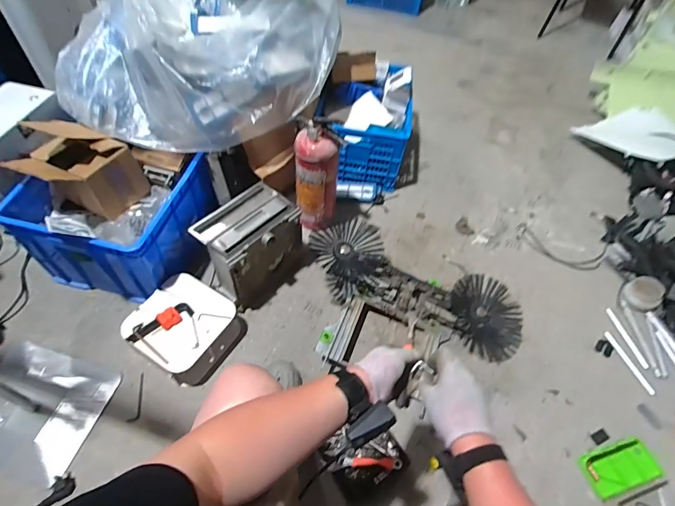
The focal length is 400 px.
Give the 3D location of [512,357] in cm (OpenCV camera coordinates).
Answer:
(51.7, 31.1, 119.7)

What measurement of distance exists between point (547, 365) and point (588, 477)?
290 mm

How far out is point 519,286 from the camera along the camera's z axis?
134.6cm

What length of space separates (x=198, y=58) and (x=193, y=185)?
0.348 meters

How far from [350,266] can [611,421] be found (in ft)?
2.736

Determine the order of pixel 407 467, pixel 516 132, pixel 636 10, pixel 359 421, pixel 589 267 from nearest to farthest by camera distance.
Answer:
pixel 359 421 → pixel 407 467 → pixel 589 267 → pixel 516 132 → pixel 636 10

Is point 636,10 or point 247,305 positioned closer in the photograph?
point 247,305

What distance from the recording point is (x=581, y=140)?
1789mm

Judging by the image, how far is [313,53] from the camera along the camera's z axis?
1244mm

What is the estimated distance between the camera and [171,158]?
1.231 metres

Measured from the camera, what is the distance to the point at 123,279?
115.8 cm

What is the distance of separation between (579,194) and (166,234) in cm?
155.9

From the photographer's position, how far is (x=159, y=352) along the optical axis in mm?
1027

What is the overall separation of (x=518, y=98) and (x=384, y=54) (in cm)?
75.0

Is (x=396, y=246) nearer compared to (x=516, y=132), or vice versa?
(x=396, y=246)

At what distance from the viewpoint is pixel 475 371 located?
1170 millimetres

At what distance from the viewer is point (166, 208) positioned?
109.2 cm

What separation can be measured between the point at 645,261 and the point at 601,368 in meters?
0.435

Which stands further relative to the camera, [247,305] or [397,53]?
[397,53]

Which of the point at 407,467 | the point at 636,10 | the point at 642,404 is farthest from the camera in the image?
the point at 636,10

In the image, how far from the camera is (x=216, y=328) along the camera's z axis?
109.2 centimetres

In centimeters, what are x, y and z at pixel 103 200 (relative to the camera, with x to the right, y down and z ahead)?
(-65.6, -14.8, 111.9)

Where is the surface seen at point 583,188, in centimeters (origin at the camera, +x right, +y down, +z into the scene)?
(100.2, -26.1, 165.5)
